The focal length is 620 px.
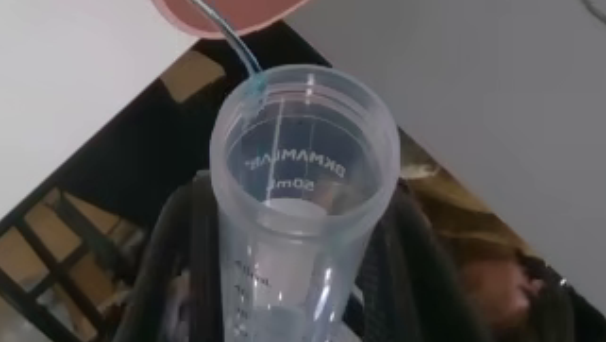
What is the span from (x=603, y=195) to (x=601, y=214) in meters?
0.023

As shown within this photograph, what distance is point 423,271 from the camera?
3.98 inches

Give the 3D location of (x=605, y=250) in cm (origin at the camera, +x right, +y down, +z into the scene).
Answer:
(25.9, 7.0, 55.4)

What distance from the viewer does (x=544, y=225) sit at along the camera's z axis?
0.604 meters

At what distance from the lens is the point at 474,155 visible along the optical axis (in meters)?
0.622

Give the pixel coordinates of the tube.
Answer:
[289, 280]

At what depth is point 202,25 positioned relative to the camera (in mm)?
226

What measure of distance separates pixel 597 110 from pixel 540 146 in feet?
0.276

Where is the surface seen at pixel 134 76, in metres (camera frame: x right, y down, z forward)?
(-0.098, -0.055, 0.356)

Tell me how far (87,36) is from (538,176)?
16.02 inches

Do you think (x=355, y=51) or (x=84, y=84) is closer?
(x=84, y=84)

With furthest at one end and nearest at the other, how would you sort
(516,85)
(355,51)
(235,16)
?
(355,51), (516,85), (235,16)

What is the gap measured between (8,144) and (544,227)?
1.596ft

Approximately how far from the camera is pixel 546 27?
16.76 inches

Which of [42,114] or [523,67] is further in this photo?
[523,67]

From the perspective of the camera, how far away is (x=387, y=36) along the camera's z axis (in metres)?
0.605

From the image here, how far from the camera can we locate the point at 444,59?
0.554 m

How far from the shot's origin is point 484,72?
20.48 inches
